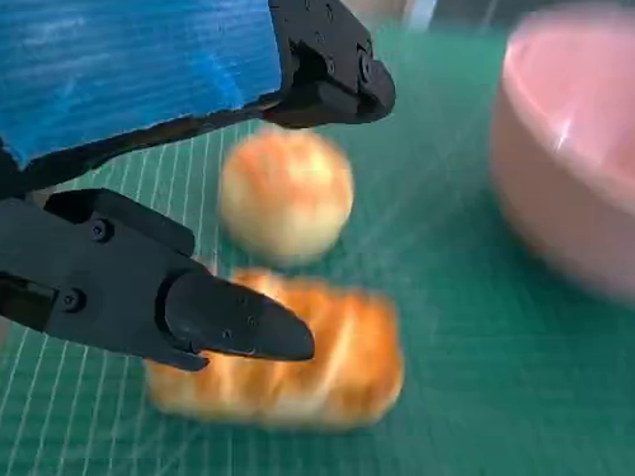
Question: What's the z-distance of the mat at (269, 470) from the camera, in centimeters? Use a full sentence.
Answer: The mat at (269, 470) sits 20.3 cm from the camera.

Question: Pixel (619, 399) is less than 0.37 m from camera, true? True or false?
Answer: true

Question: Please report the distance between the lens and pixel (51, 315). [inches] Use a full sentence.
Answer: Pixel (51, 315) lies at roughly 2.9 in from the camera.

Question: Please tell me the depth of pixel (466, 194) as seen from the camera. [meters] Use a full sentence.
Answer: The range from the camera to pixel (466, 194) is 0.335 m.

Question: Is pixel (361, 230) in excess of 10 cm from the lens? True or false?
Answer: true

